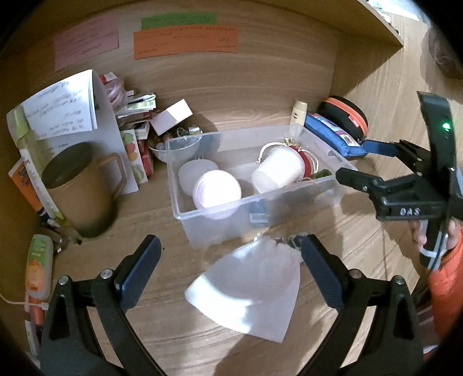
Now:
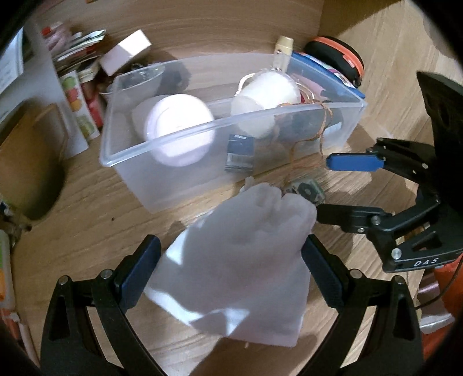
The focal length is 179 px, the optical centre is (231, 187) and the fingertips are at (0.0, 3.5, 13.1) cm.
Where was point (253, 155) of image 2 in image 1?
[266, 214]
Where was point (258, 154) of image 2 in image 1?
[270, 213]
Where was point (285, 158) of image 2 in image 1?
[289, 215]
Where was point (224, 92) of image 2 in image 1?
[248, 156]
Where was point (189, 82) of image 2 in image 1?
[220, 143]
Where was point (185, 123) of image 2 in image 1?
[222, 194]
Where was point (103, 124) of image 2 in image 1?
[151, 173]
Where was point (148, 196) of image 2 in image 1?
[195, 238]
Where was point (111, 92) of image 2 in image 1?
[161, 151]
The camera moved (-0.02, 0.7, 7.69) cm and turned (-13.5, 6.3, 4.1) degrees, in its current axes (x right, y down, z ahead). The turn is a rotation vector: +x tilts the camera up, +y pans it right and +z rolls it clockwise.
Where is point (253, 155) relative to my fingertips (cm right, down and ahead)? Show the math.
Match in image 1: (266, 214)
Lens distortion: too large to triangulate
Depth by eye ≈ 13.8 cm
Right of the camera = (x - centre x) * depth / focal length = (253 - 231) * 13.8 / 179 = 1.7 cm
Down from the camera = (y - centre y) * depth / focal length = (155 - 187) * 13.8 / 179 = -2.5 cm
Offset = (right, down, depth) - fingertips = (1.7, -2.5, 13.8) - (0.0, 3.5, 13.1) = (1.7, -6.0, 0.7) cm
Is that point where the fingertips would close? no
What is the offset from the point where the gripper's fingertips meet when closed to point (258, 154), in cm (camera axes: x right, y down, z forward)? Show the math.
Match in image 1: (270, 213)
Lens distortion: too large to triangulate
Depth by eye ≈ 14.1 cm
Right of the camera = (x - centre x) * depth / focal length = (258 - 231) * 14.1 / 179 = 2.1 cm
Down from the camera = (y - centre y) * depth / focal length = (154 - 187) * 14.1 / 179 = -2.6 cm
Offset = (right, down, depth) - fingertips = (2.1, -2.6, 14.1) - (0.0, 3.5, 13.1) = (2.1, -6.1, 1.0) cm
Is that point where the fingertips would close? no
